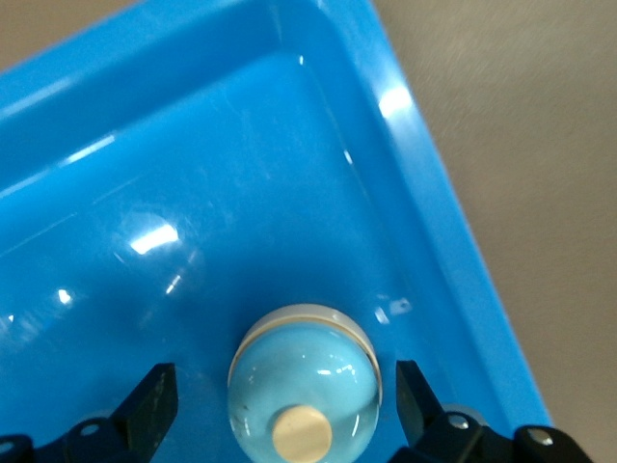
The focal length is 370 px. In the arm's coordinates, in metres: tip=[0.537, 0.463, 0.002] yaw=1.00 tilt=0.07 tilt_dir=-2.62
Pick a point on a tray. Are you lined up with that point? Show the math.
Tray: pixel (217, 163)
Going straight down, the gripper lands at: (286, 368)
Offset right in the picture ≈ -0.027 m
Offset up in the picture ≈ 0.090 m
Picture right, in the arm's axes = (cos(yaw), sin(yaw)) = (cos(1.00), sin(1.00)) = (0.540, 0.841)
Picture up, in the arm's axes = (-sin(yaw), cos(yaw)) = (-0.841, 0.540)
Move = offset right · picture right + offset up · picture up = -0.027 · (0.540, 0.841) + 0.090 · (-0.841, 0.540) = (-0.090, 0.026) m
Target = tip + move = (0.537, 0.463) + (-0.090, 0.026) = (0.447, 0.489) m
Distance to move = √((-0.090)² + 0.026²) = 0.094 m
Lined up (within 0.02 m)? 0.094 ≥ 0.02, so no
